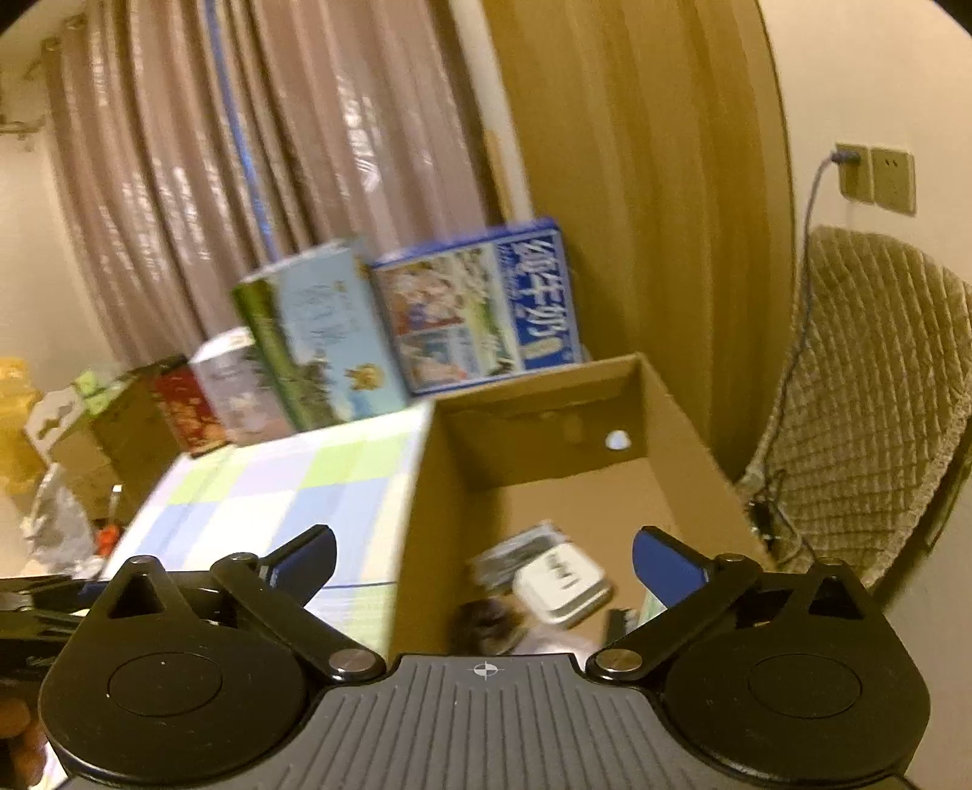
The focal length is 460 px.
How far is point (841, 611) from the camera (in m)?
0.062
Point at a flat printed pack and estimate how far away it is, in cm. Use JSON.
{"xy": [517, 550], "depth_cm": 39.4}
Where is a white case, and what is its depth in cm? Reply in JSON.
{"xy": [561, 583], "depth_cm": 34.7}
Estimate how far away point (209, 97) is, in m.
1.100
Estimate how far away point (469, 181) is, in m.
1.342
